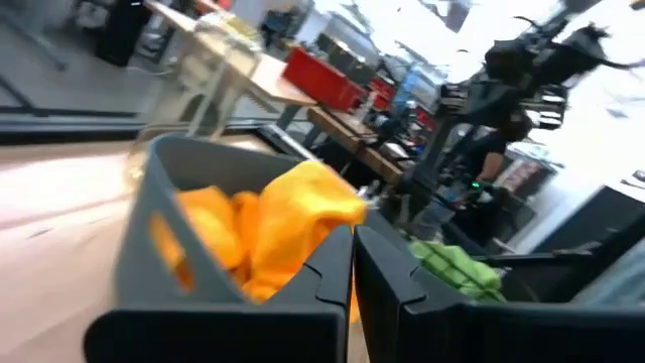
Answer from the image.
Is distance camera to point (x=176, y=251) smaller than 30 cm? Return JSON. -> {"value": true}
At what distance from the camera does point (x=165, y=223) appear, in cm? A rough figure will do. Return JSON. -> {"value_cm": 20}
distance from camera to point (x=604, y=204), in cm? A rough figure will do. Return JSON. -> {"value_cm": 326}
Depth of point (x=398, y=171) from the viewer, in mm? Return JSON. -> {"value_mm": 1814}
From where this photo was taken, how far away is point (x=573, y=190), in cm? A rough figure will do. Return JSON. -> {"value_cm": 401}
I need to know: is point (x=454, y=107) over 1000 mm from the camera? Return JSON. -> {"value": false}
